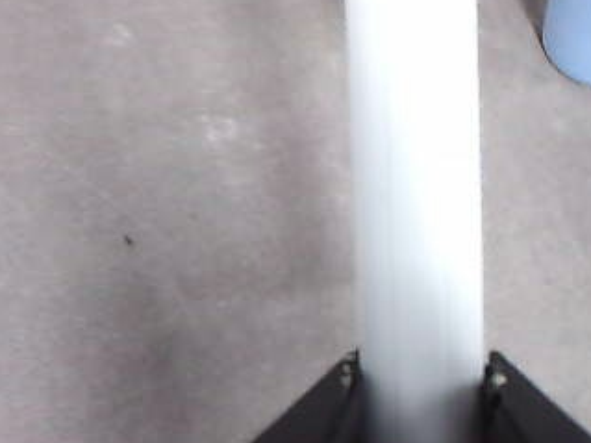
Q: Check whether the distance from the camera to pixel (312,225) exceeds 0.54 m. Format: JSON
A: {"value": false}
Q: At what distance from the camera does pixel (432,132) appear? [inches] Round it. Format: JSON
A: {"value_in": 4}
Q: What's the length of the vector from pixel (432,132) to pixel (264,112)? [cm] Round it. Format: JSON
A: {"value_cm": 29}
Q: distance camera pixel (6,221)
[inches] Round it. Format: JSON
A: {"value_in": 15}
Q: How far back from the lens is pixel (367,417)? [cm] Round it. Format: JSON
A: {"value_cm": 12}
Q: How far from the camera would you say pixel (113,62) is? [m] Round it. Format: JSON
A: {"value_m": 0.41}
